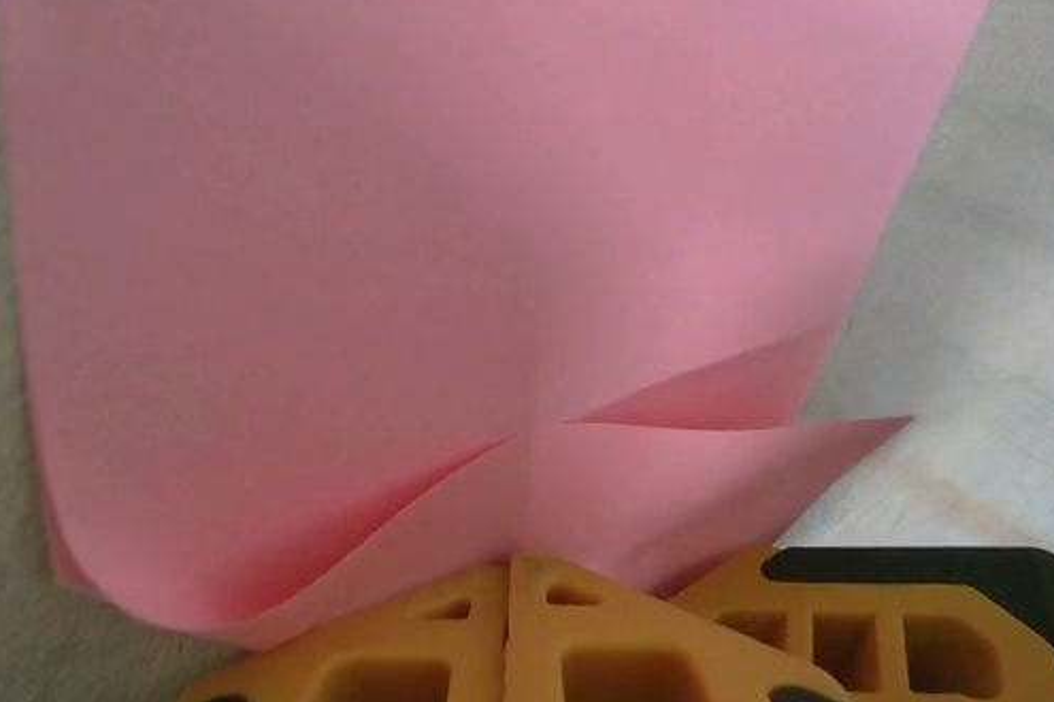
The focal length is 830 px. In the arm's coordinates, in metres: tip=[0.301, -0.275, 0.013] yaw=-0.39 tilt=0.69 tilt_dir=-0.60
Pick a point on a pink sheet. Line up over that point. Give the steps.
Pink sheet: pixel (465, 120)
Where the gripper would land: (495, 589)
Gap right in the image ≈ -0.003 m
Gap up in the image ≈ 0.056 m
Image right, in the arm's axes = (cos(yaw), sin(yaw)) = (cos(-0.39), sin(-0.39)) = (0.925, -0.380)
Image up, in the arm's axes = (-sin(yaw), cos(yaw)) = (0.380, 0.925)
Move = gap right × image right + gap up × image up = -0.003 × (0.925, -0.380) + 0.056 × (0.380, 0.925) = (0.019, 0.053) m
Target = tip + move = (0.301, -0.275) + (0.019, 0.053) = (0.320, -0.222) m
Length of the move = √(0.019² + 0.053²) = 0.056 m
Lined up already (within 0.02 m)? 0.056 ≥ 0.02, so no
